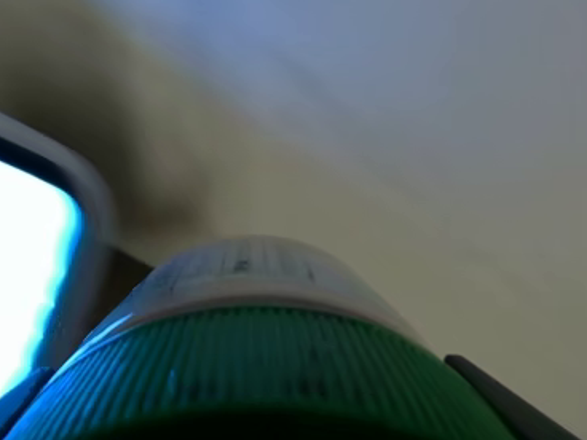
The camera is separated from point [358, 21] by 149 millimetres.
Point [353, 75] sits 162 millimetres from the camera.
distance from point [330, 129] to point [410, 185] is roughly 39 millimetres
Point [358, 21] and point [535, 367] are 251 millimetres apart.
distance from point [353, 75] to point [509, 439] is roughly 118 millimetres
